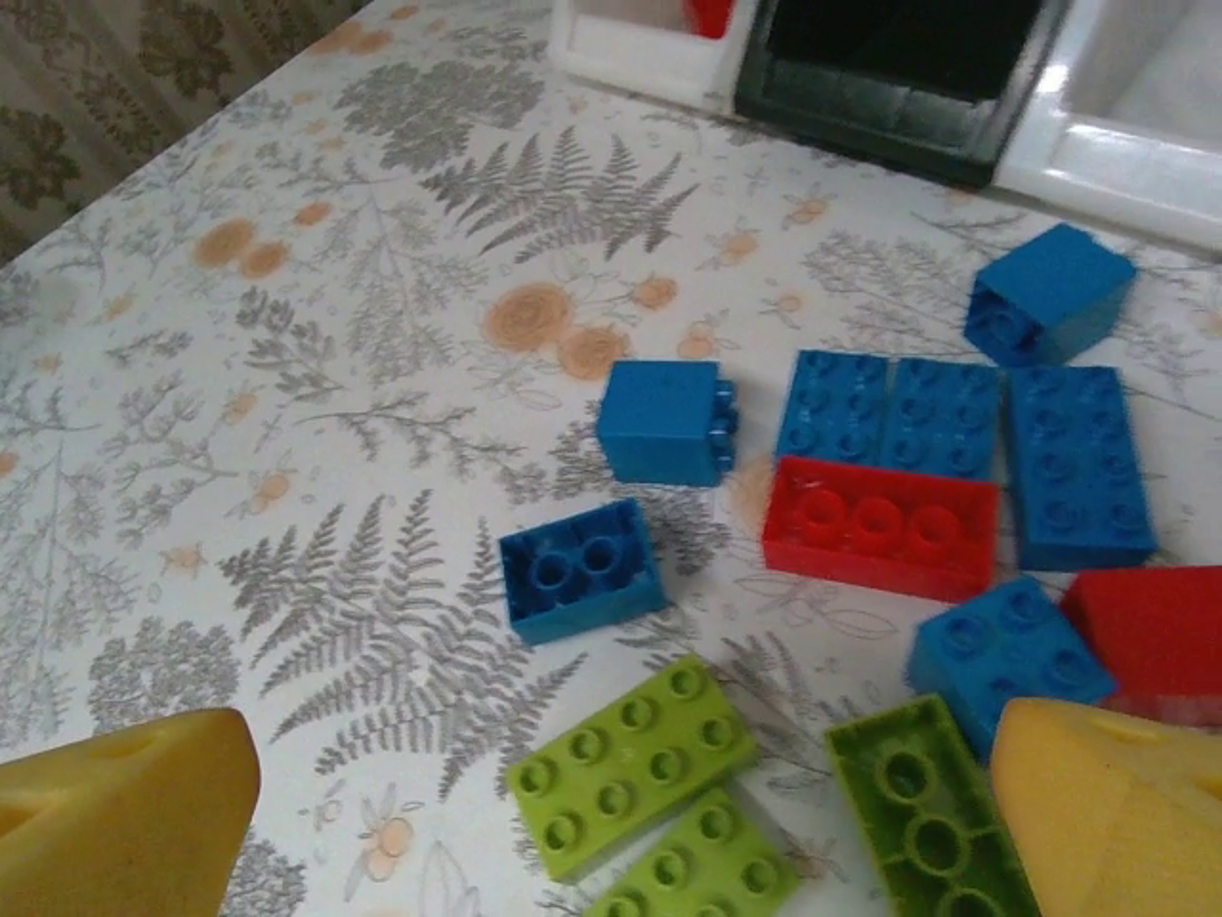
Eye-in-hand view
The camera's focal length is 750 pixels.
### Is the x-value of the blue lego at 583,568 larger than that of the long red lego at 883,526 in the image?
no

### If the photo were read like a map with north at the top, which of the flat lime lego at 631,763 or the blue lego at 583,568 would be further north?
the blue lego

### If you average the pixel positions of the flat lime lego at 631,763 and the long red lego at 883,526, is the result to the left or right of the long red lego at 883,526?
left

